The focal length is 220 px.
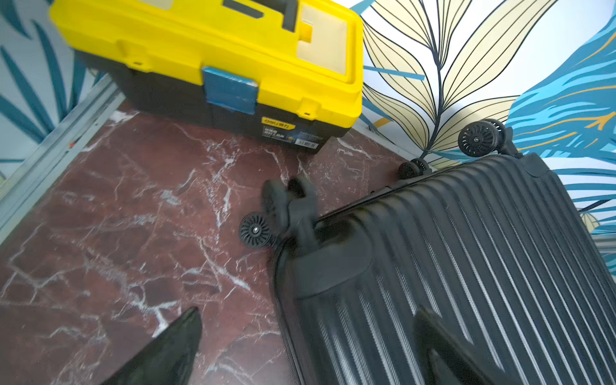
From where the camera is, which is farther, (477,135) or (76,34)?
(477,135)

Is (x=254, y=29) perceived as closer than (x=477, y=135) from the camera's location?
Yes

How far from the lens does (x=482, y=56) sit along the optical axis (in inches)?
13.54

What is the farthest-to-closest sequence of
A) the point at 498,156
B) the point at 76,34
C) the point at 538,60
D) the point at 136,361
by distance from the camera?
the point at 538,60, the point at 498,156, the point at 76,34, the point at 136,361

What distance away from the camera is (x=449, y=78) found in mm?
386

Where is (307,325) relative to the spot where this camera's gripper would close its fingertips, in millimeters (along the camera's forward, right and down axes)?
(72, 0, 47)

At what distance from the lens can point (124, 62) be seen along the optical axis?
0.246m

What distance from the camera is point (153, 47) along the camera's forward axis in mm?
237

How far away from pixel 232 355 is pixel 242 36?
1.315 feet

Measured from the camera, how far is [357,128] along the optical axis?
525 millimetres

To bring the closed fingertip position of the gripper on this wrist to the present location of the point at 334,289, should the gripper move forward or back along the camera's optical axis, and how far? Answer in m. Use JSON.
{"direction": "forward", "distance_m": 0.073}

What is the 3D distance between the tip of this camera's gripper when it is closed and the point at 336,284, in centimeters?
8.0

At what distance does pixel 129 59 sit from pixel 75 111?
0.238m

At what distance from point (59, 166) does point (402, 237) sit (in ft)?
1.536

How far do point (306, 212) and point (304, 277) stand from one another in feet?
0.172

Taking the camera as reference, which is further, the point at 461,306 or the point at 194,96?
the point at 194,96

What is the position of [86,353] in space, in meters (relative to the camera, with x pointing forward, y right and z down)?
(0.270, -0.278, 0.190)

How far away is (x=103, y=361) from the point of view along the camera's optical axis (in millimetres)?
273

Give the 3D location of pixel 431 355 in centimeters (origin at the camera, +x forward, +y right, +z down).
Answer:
(8.2, 4.7, 5.9)

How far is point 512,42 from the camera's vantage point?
1.039ft

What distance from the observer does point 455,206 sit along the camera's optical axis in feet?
0.731

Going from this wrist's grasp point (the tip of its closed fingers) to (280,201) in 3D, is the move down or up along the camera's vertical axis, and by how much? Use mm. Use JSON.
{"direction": "up", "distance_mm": 42}

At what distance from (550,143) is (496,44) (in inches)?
9.76

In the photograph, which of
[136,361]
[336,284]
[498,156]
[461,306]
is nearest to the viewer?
[136,361]

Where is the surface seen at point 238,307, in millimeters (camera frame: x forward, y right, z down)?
(334, -107, 167)

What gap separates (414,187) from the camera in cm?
23.1

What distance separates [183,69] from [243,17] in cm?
9.3
